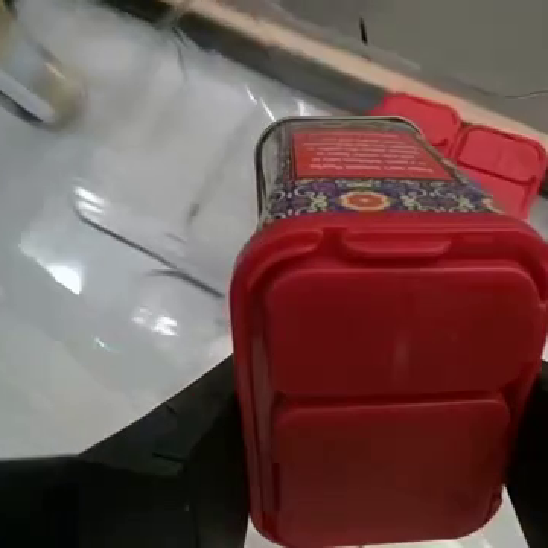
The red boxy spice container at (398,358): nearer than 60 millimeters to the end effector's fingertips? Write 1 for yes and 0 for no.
1
